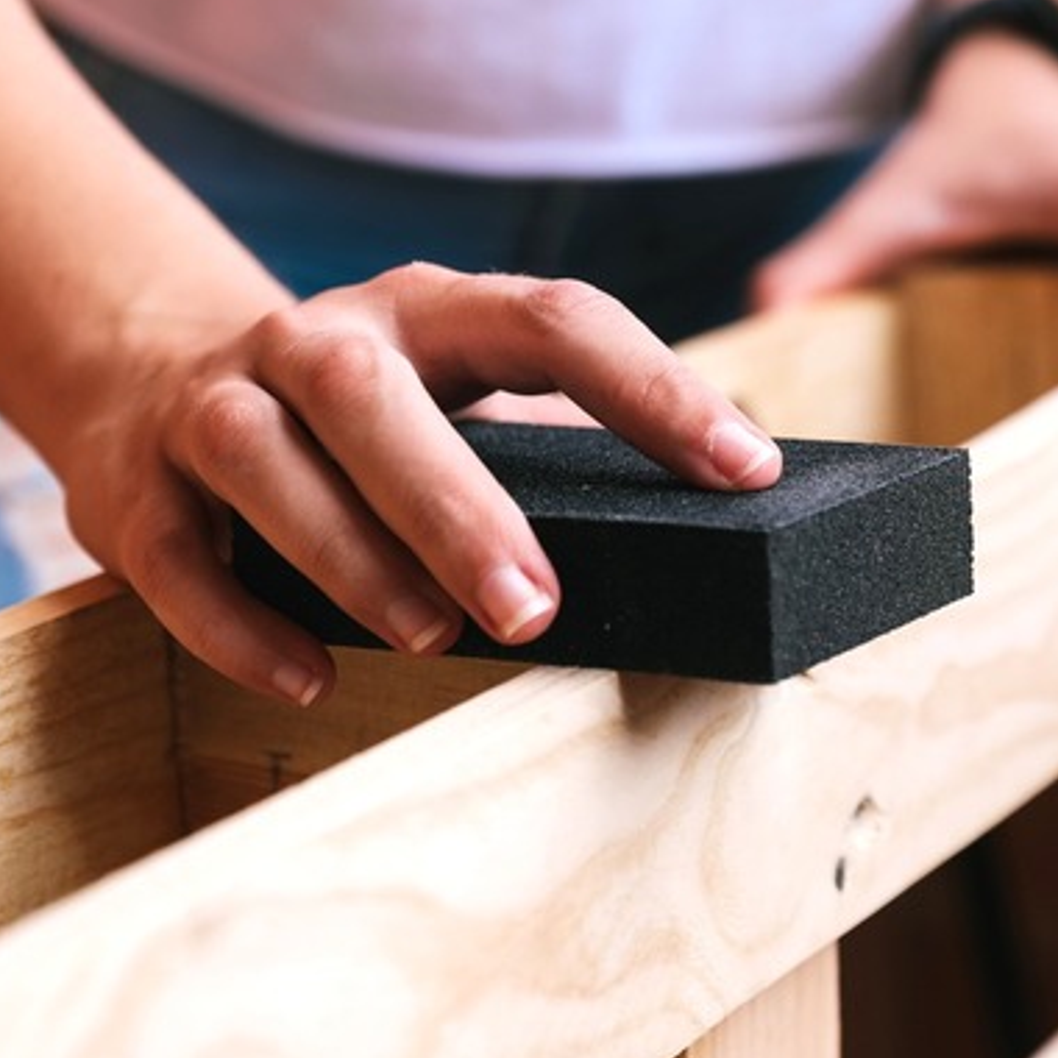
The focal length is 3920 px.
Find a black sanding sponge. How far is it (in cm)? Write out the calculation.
Position in the image: (703, 552)
Endpoints: (235, 569), (970, 541)
Size in pixels = √((970 - 235)² + (569 - 541)²) = 736 px
Real size ≈ 11.5 cm
Depth = focal length × real size / size in pixels = 3920 × 11.5 / 736 = 61.2 cm
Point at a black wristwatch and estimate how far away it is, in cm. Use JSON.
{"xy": [1039, 32], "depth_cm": 93.2}
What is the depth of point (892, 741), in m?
0.678
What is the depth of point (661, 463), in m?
0.629
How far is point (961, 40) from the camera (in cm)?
94.3
